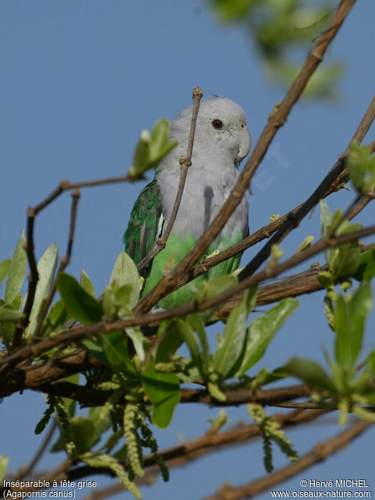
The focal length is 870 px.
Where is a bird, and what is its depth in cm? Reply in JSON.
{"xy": [196, 197], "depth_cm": 36.4}
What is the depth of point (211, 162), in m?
0.380
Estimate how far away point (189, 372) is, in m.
0.209
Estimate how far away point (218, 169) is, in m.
0.378
